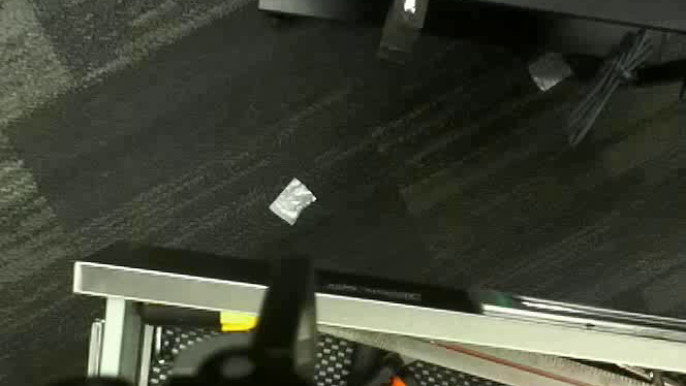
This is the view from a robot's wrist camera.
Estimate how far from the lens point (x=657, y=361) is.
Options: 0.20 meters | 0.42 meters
0.42 meters
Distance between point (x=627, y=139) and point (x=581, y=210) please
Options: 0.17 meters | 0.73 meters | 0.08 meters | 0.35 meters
0.17 meters
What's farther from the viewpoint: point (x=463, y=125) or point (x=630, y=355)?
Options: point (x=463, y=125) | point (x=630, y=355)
point (x=463, y=125)
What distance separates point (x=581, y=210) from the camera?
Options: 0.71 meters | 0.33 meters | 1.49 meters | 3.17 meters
1.49 meters
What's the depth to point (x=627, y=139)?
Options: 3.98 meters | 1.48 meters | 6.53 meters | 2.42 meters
1.48 meters
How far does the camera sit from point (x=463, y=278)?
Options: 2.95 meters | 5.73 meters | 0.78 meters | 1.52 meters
1.52 meters
